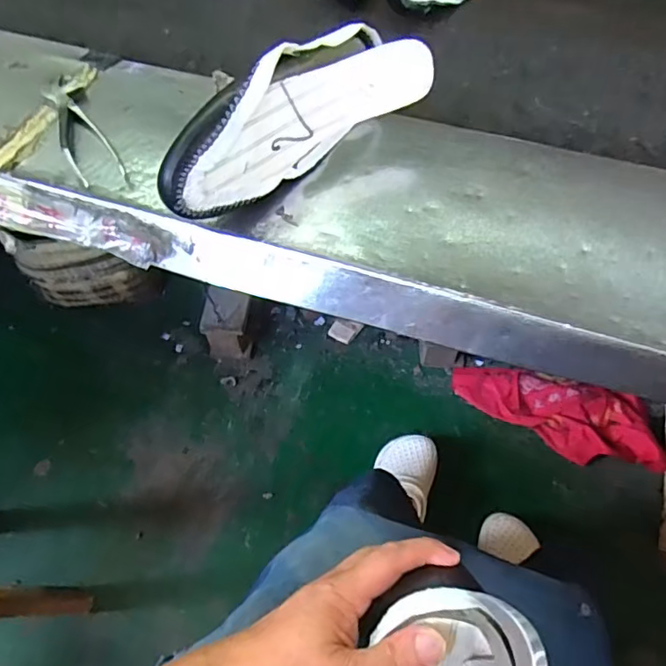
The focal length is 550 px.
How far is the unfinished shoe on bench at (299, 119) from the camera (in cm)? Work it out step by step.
Edge pixels: (164, 202), (418, 40)
Actual size ≈ 28.5 cm
Apparent size = √((418 - 164)² + (202 - 40)²) = 301 px
Depth = focal length · actual size / apparent size = 550 · 28.5 / 301 = 52.1 cm
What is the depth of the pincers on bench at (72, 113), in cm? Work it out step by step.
Edge pixels: (91, 65), (127, 186)
Actual size ≈ 13.8 cm
Apparent size = √((127 - 91)² + (186 - 65)²) = 126 px
Depth = focal length · actual size / apparent size = 550 · 13.8 / 126 = 60.2 cm
